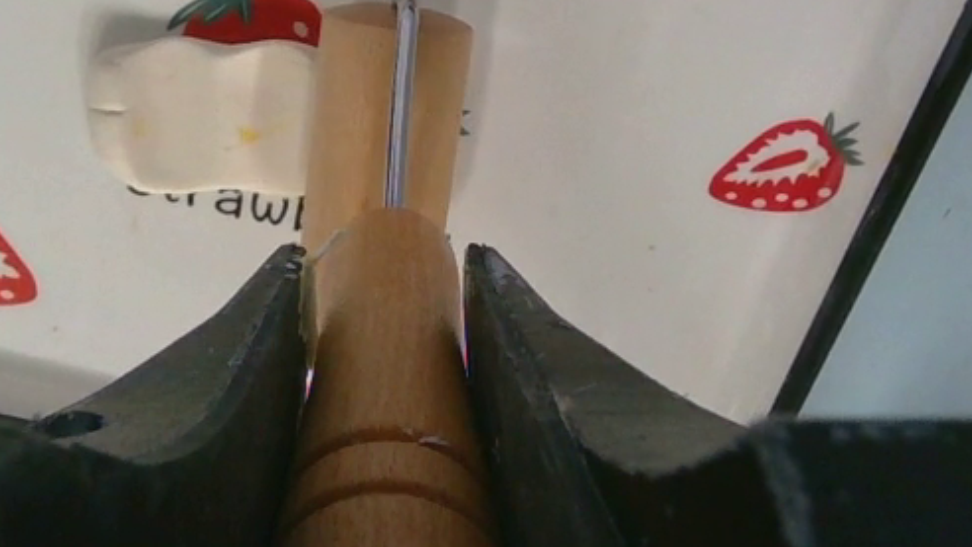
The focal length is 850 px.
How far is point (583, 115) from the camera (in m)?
0.261
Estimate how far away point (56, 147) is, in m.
0.280
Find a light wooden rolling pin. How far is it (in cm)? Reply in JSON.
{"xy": [388, 540], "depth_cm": 8.5}
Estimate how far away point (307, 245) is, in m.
0.234
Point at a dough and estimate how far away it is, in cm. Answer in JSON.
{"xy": [196, 103], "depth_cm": 26.1}
